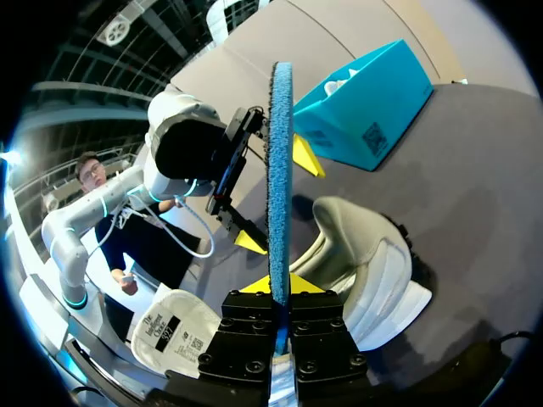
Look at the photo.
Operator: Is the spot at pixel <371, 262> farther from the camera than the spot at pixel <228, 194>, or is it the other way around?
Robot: spot at pixel <228, 194>
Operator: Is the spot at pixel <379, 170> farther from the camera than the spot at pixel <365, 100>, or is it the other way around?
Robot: spot at pixel <379, 170>
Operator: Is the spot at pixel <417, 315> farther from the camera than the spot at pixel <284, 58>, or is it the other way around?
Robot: spot at pixel <284, 58>
